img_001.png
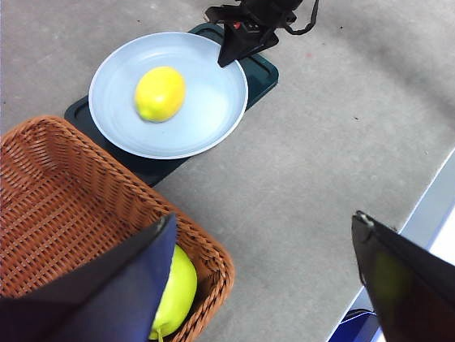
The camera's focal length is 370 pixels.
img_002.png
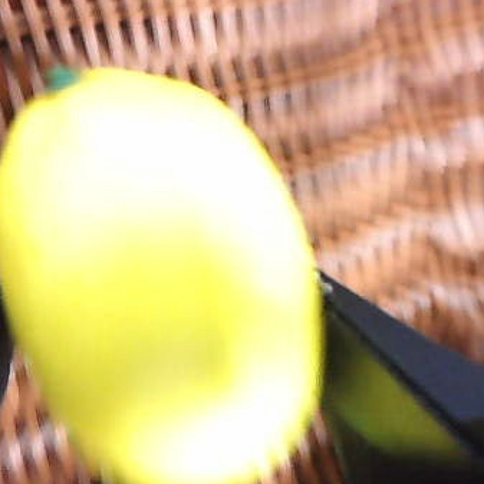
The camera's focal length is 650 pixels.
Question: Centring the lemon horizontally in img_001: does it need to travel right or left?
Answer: Right

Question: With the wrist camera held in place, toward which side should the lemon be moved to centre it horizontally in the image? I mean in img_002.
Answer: Right

